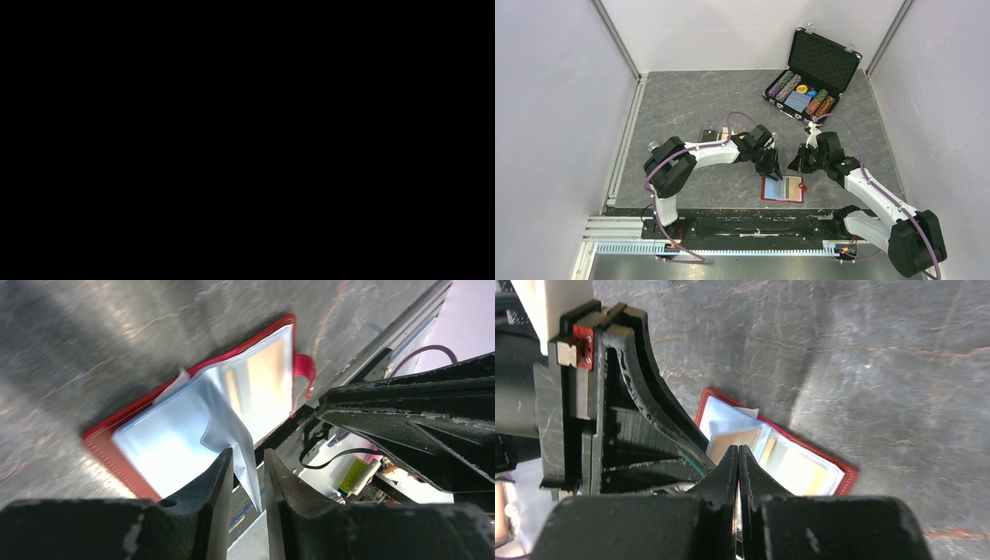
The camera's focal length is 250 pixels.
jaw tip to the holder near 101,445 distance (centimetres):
8
